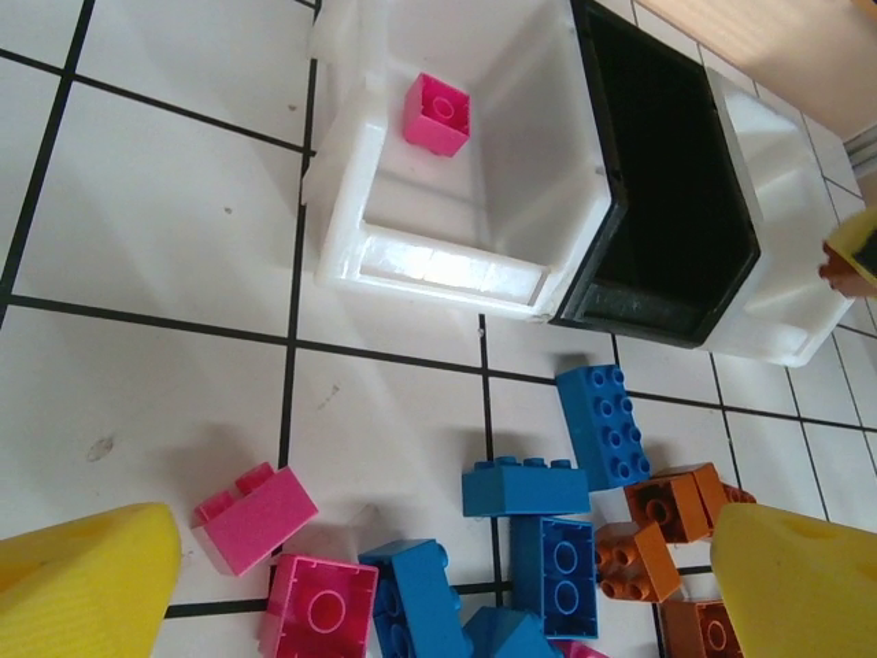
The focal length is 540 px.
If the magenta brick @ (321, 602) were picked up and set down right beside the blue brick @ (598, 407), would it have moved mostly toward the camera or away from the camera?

Away from the camera

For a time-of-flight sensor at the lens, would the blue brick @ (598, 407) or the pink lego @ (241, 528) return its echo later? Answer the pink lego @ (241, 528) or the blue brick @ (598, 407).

The blue brick

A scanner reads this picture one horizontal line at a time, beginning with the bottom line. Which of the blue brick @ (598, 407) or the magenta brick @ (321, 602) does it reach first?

The magenta brick

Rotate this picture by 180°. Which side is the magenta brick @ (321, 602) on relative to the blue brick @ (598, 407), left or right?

Right

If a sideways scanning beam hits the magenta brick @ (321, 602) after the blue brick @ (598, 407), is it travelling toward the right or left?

Left

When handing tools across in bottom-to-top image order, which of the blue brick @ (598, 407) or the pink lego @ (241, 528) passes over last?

The blue brick

